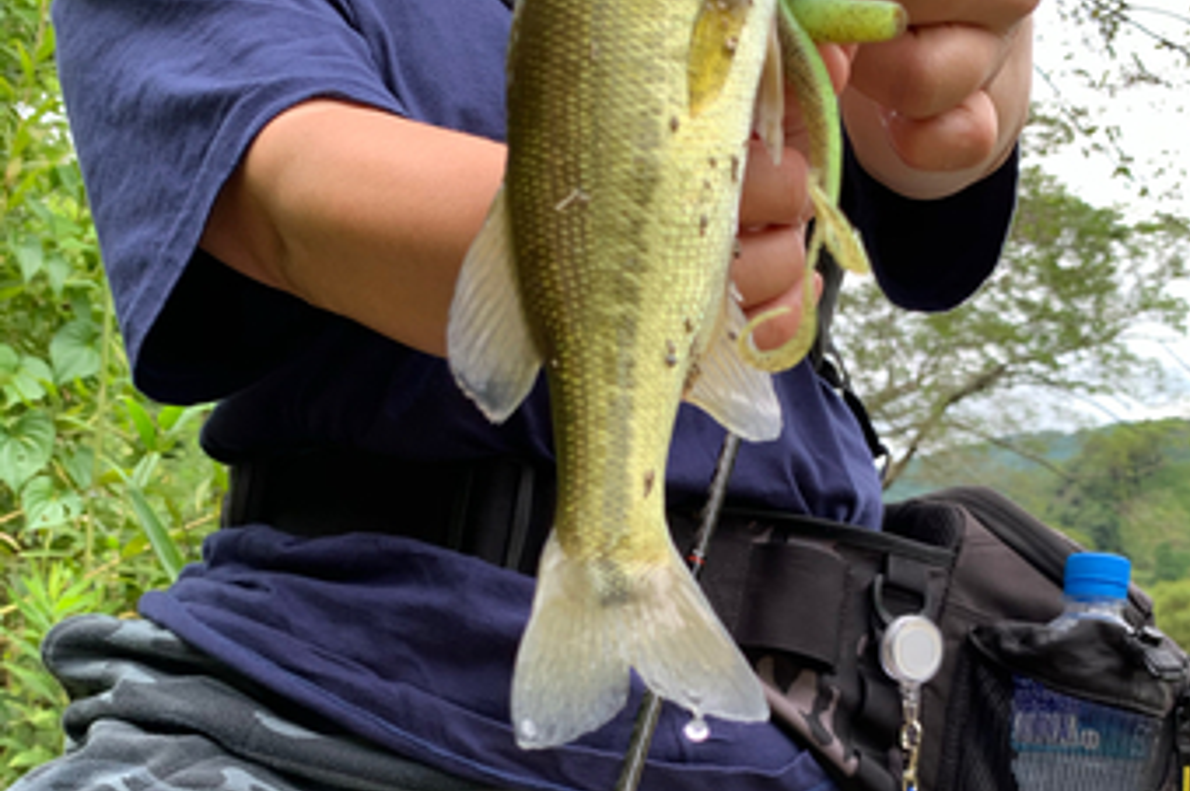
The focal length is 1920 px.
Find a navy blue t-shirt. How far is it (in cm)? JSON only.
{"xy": [411, 36], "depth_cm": 91.1}
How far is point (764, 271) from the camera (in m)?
0.728
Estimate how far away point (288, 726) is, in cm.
87.6
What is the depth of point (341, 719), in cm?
86.7
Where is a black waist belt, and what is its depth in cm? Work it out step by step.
Pixel: (526, 519)
Endpoints: (232, 470), (862, 603)
Size in the image = sqrt((862 - 232)^2 + (603 - 470)^2) = 644 px
Physical size ≈ 31.5 cm
Distance = focal length * physical size / size in the image = 1920 * 31.5 / 644 = 93.9 cm
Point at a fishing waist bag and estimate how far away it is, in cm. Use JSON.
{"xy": [1006, 740], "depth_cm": 98.2}
